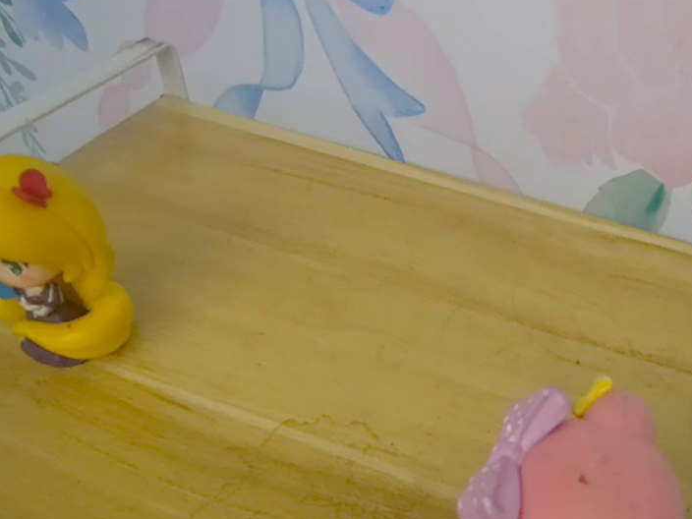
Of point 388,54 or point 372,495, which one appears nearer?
point 372,495

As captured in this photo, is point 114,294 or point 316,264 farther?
point 316,264

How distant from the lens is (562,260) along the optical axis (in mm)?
248

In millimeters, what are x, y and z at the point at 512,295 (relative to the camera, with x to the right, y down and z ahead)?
(60, 12, 234)

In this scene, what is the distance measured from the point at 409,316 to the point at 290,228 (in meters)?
0.065

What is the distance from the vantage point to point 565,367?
0.671 feet

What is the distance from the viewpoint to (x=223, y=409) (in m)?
0.204

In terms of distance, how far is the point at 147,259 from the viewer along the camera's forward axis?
261 mm

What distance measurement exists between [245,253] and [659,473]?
180 millimetres

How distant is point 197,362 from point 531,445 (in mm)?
127

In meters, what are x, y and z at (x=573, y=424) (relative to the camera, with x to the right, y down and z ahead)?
(0.043, 0.029, 0.120)

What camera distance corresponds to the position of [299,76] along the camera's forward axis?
48.4 cm

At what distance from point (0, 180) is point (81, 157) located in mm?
124

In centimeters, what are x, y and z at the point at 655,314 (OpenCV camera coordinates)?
(11.0, 1.7, 22.1)

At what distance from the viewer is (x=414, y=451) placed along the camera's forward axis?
0.605 ft

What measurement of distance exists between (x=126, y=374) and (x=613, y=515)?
15.8 cm

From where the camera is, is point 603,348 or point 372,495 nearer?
point 372,495

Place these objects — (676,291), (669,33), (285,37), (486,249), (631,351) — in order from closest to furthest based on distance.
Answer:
(631,351)
(676,291)
(486,249)
(669,33)
(285,37)

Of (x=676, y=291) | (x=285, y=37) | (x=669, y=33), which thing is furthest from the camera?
(x=285, y=37)

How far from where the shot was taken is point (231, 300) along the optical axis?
0.241 meters

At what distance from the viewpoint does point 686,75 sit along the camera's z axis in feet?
1.159

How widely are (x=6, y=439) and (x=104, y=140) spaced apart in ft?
0.512

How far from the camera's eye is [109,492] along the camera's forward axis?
0.186 meters
